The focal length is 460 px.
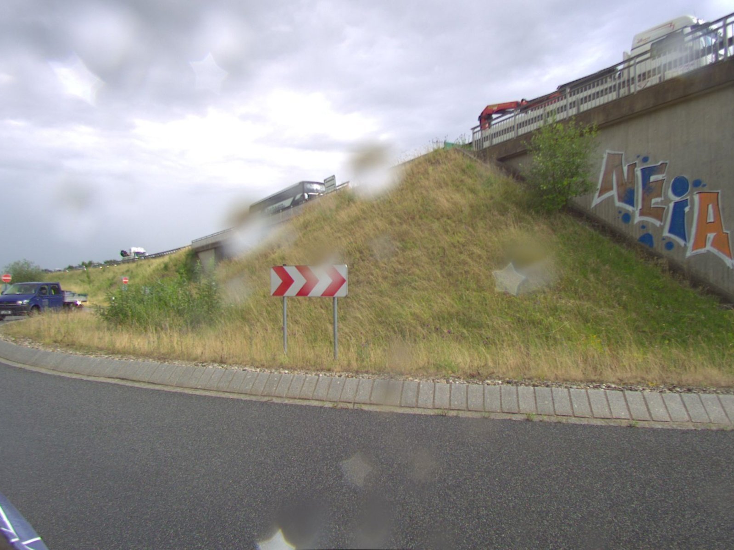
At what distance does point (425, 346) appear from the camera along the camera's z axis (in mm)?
8476

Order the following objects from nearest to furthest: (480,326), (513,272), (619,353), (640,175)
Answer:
(619,353)
(480,326)
(513,272)
(640,175)

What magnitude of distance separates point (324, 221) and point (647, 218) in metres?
11.6

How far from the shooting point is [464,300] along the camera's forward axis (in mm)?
9834

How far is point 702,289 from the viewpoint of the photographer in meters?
9.96

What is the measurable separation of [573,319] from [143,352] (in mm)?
8181

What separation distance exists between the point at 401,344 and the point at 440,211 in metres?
5.85

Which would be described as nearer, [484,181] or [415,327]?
[415,327]

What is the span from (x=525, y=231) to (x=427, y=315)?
4.21 metres

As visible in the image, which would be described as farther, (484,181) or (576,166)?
(484,181)

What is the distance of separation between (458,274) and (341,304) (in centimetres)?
280

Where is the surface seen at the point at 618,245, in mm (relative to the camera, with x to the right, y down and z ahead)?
(6190, -707, 11407)

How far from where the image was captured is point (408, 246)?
12.2 m

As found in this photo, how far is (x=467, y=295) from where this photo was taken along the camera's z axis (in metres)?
9.96

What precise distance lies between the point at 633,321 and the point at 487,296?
2716 millimetres

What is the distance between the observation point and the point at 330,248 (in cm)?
1403

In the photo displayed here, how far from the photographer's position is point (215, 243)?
52.0 meters

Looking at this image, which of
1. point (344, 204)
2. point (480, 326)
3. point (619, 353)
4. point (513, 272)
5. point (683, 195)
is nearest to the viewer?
point (619, 353)

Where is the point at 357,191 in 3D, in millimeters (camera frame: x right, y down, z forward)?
(-416, -3542, 20052)

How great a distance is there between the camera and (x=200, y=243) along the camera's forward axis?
56647 mm

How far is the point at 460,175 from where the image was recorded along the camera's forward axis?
49.5 ft

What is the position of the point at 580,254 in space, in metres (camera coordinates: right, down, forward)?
(5.08, -0.49, 11.04)

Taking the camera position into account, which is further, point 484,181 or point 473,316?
point 484,181
